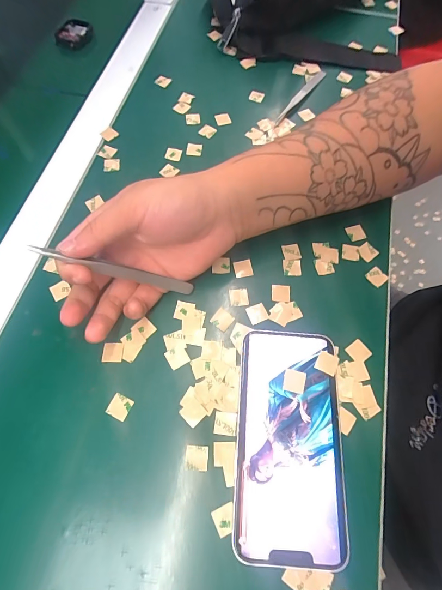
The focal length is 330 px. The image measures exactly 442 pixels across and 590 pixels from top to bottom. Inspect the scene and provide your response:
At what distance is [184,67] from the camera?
0.39 meters

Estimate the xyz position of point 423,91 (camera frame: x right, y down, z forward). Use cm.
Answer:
(16.0, -16.1, 25.9)

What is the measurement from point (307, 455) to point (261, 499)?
0.04 meters

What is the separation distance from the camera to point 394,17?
0.45m

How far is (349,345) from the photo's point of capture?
0.26 m

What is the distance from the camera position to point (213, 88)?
0.38 m

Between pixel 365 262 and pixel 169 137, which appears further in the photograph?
pixel 169 137

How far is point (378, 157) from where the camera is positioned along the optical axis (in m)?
0.26

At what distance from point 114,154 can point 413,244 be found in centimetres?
116.9

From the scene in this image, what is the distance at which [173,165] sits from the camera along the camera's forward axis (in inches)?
13.03

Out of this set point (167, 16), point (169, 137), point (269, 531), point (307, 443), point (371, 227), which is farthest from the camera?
point (167, 16)

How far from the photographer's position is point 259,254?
0.29 meters

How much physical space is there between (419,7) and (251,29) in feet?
2.13

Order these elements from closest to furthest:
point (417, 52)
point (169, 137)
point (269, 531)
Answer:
point (269, 531)
point (169, 137)
point (417, 52)

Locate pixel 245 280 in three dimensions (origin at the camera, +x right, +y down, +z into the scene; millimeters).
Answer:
(21, -13, 280)

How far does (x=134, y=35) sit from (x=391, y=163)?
407mm

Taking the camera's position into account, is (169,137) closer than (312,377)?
No

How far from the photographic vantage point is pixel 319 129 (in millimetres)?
256

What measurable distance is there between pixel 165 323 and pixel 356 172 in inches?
7.62

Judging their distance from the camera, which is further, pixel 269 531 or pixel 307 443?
pixel 307 443

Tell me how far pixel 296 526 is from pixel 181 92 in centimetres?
42.1

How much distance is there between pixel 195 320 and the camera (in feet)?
0.87

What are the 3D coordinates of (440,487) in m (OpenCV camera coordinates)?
(0.142, 0.125, 0.212)
